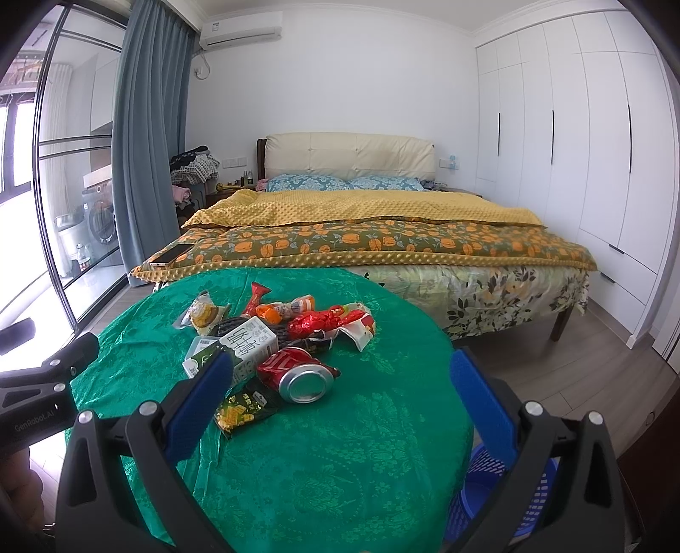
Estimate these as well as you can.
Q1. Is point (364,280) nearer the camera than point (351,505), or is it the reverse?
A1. point (351,505)

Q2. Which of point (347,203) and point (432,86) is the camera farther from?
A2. point (432,86)

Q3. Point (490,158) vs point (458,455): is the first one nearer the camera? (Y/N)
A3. N.

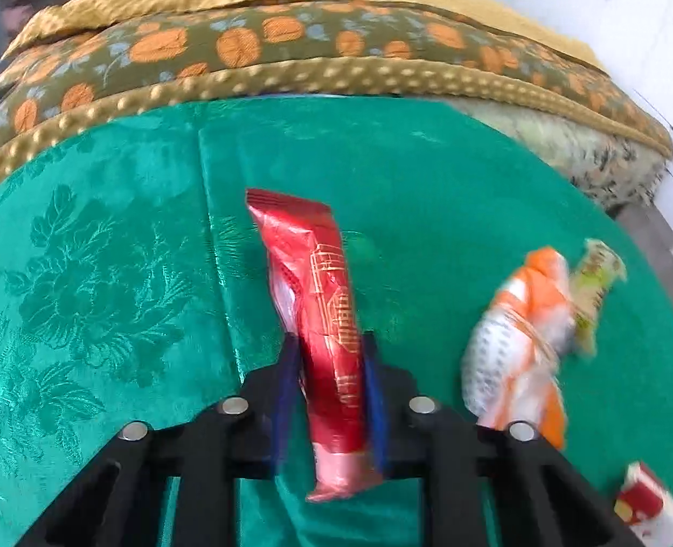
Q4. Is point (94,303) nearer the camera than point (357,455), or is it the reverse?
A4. point (357,455)

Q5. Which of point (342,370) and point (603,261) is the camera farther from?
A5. point (603,261)

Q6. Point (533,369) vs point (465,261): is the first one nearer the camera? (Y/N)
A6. Y.

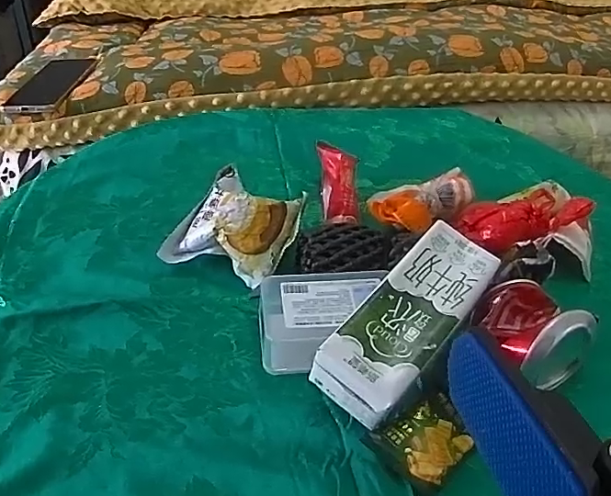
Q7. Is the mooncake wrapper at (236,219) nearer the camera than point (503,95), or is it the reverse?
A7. mooncake wrapper at (236,219)

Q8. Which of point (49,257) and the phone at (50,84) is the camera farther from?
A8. phone at (50,84)

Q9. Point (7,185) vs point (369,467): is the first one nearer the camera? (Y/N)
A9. N.

